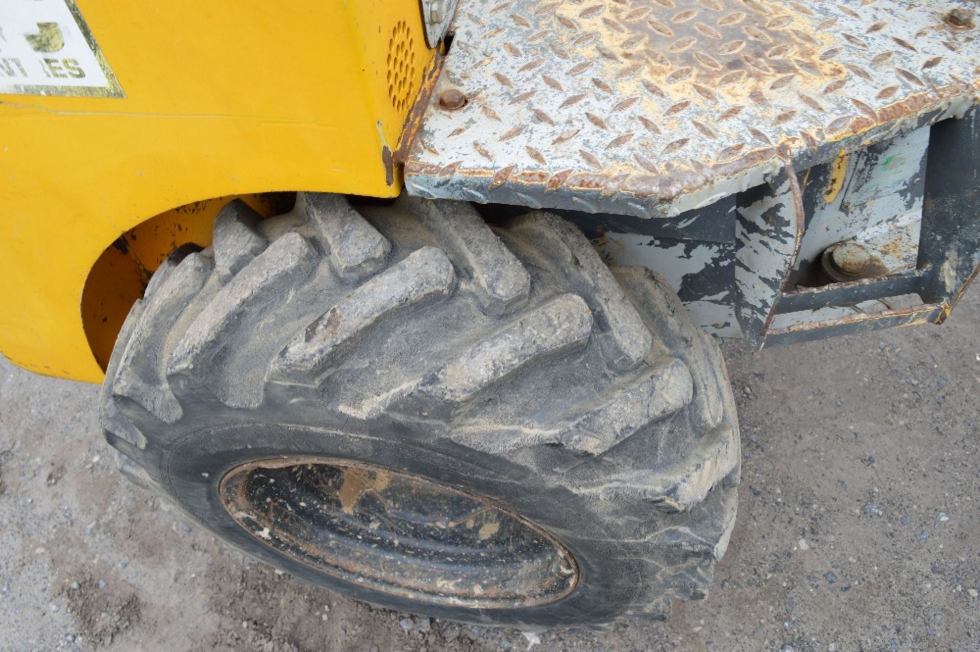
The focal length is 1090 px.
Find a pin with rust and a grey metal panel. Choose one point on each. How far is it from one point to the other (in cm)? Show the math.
Pin with rust: at (850, 263), depth ≈ 122.0 cm
Grey metal panel: at (764, 252), depth ≈ 111.5 cm
Offset across the image ≈ 12.1 cm
Depth offset = 122.0 - 111.5 = 10.5 cm
Straight-line distance = √(offset across the image² + depth offset²) = √(12.1² + 10.5²) = 16.0 cm
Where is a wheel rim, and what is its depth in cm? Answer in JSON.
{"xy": [399, 533], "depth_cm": 151.3}
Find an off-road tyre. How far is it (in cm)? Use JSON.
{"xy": [439, 399], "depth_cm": 107.2}
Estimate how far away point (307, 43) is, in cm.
94.4
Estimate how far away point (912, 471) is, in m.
1.74
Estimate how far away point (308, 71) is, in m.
0.96
